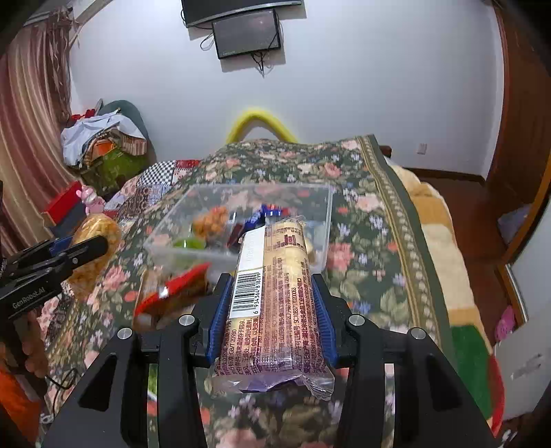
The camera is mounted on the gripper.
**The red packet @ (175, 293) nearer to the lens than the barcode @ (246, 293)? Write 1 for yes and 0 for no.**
0

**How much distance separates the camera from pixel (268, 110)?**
Roughly 1.268 meters.

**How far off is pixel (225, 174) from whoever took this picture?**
Roughly 0.493 meters.

